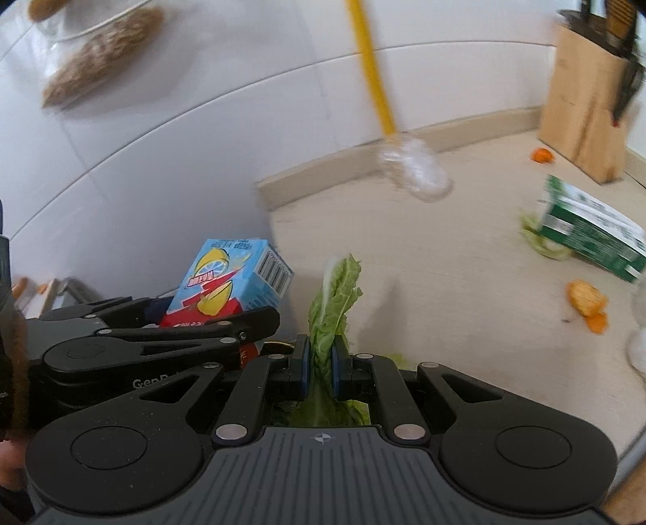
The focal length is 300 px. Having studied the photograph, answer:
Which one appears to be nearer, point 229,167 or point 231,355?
point 231,355

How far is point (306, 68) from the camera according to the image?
30.1 cm

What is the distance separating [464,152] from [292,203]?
0.877ft

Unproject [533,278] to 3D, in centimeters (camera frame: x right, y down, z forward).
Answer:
(19.1, 0.5, 22.4)

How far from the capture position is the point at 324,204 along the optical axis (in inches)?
14.89

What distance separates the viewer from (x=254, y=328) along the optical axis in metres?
0.172

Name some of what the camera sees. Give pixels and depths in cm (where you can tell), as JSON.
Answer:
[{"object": "green lettuce leaf", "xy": [333, 299], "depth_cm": 15.4}, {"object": "wooden knife block", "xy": [586, 101]}, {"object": "beige counter", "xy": [404, 259], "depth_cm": 28.1}, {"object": "clear plastic wad", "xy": [420, 172]}, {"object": "green carton", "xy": [590, 238]}]

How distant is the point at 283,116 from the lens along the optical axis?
0.336 m

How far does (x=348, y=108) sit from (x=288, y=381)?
0.361 metres

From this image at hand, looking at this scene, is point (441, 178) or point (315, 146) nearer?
point (441, 178)

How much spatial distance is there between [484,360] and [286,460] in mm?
194

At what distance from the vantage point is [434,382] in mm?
77

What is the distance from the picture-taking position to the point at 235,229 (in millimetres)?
425

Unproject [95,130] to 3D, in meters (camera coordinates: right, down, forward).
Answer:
(-0.283, -0.179, 0.265)

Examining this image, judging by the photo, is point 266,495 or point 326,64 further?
point 326,64

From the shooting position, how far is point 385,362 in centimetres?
9.3

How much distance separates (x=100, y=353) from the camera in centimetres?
9.7

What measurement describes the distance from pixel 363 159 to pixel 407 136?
0.071 m
